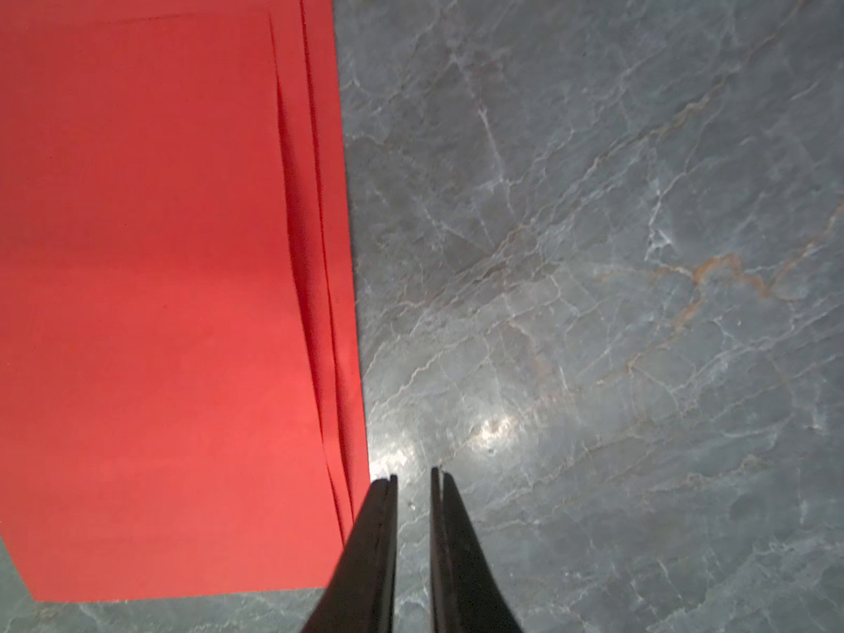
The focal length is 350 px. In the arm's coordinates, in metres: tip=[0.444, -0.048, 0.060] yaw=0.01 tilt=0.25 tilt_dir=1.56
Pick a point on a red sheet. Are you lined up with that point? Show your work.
Red sheet: at (108, 379)
Going straight down, the gripper lands at: (409, 414)
Offset right in the image: about -0.117 m
Offset up in the image: about 0.014 m
Image right, in the arm's axes = (cos(yaw), sin(yaw)) = (cos(0.01), sin(0.01)) = (1.000, 0.010)
Image up, in the arm's axes = (-sin(yaw), cos(yaw)) = (-0.010, 1.000)
Move = offset right * image right + offset up * image up = -0.117 * (1.000, 0.010) + 0.014 * (-0.010, 1.000) = (-0.117, 0.013) m
Target = tip + move = (0.444, -0.048) + (-0.117, 0.013) = (0.327, -0.035) m
Length of the move = sqrt((-0.117)^2 + 0.013^2) = 0.118 m
Lined up (within 0.02 m)? 0.118 >= 0.02, so no
